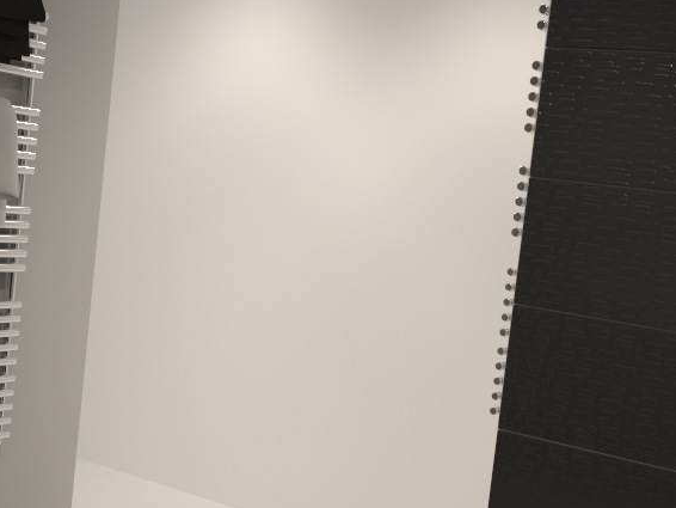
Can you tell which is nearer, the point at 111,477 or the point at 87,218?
the point at 87,218

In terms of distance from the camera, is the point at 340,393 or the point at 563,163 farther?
the point at 340,393

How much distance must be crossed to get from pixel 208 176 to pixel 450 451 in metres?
1.51

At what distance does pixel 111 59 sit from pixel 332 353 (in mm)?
1588

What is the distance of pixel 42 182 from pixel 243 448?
1.87m

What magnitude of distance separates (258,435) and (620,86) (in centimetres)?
248

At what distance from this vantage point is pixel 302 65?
13.5ft

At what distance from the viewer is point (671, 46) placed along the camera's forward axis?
2098 millimetres

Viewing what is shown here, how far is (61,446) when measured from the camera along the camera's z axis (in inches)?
113

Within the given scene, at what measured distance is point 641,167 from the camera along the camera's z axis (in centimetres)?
213

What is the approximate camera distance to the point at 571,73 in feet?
7.29

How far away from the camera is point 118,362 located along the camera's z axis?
15.3ft

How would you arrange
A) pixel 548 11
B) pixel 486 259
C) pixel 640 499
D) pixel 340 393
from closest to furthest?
pixel 640 499, pixel 548 11, pixel 486 259, pixel 340 393

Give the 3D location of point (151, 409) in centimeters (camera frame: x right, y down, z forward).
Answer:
(-78, 65, 454)

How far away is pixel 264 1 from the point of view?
166 inches

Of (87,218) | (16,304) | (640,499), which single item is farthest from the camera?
(87,218)

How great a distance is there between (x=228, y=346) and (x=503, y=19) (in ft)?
5.55

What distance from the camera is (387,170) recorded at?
3884 millimetres

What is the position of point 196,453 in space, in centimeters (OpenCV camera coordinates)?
(-58, 82, 440)

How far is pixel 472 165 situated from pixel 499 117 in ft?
0.63

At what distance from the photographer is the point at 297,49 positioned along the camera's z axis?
4.11 metres

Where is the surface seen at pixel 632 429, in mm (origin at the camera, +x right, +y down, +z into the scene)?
(608, 363, 2140)

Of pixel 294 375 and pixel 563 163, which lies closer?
pixel 563 163
